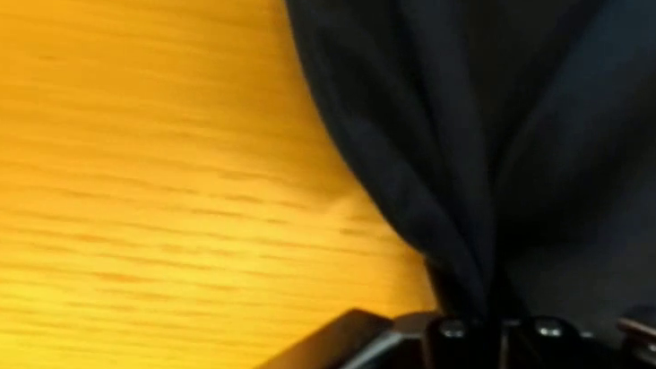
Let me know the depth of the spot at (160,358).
194 millimeters
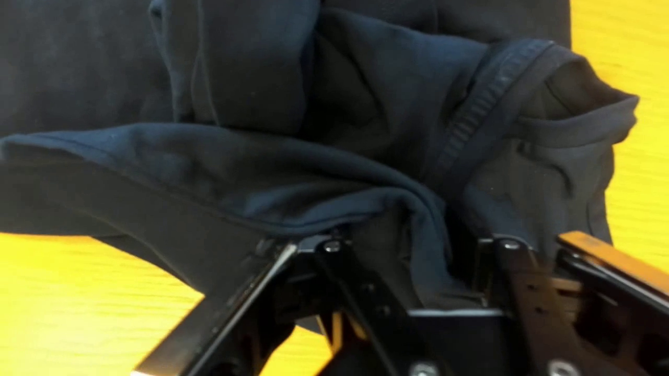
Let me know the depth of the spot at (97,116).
177 millimeters
